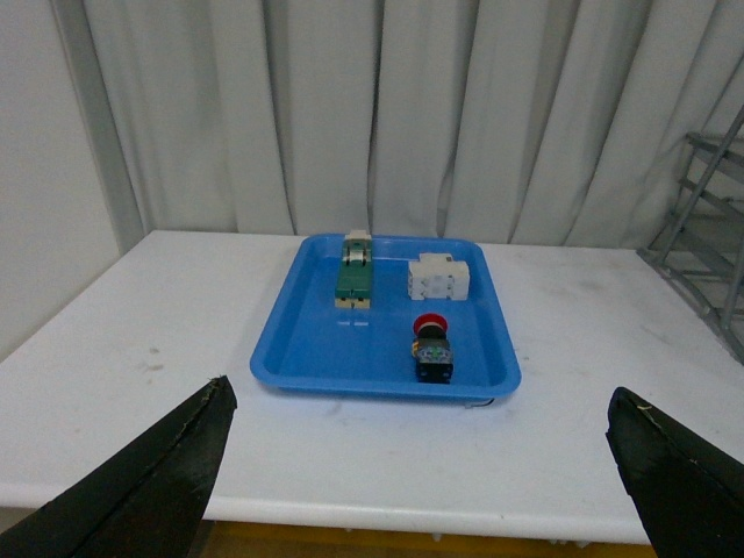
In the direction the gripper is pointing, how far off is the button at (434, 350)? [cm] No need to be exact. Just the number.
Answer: 29
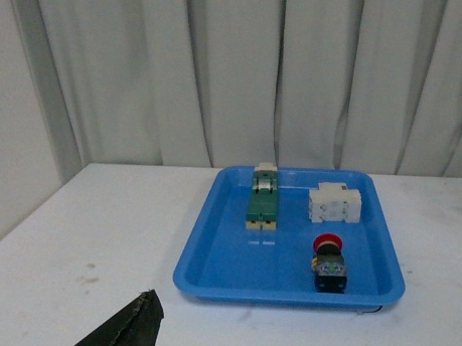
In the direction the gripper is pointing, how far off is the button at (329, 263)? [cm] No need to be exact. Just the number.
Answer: 30
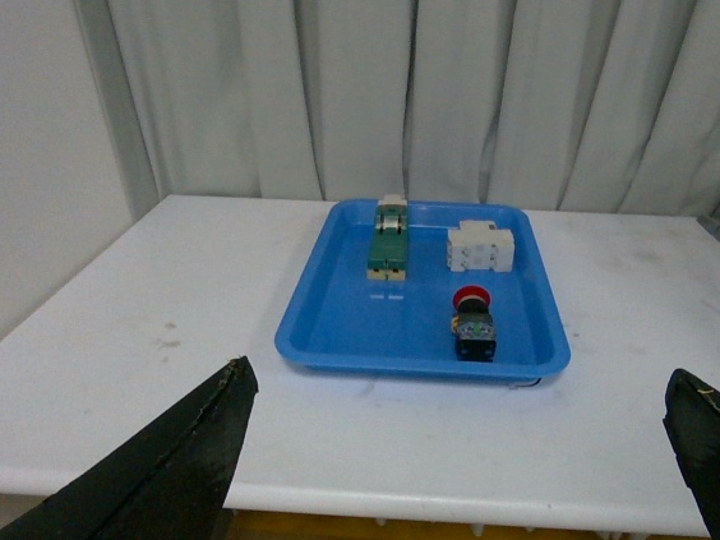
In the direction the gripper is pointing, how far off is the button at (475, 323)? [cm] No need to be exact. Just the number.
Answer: 30
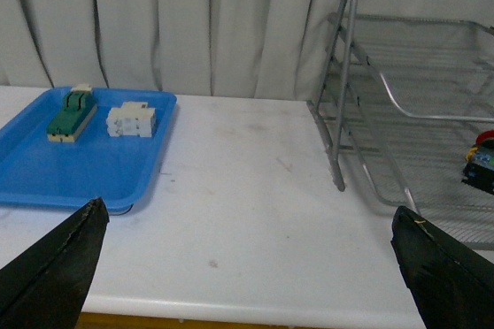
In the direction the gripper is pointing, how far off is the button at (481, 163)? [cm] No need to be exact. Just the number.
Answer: 23
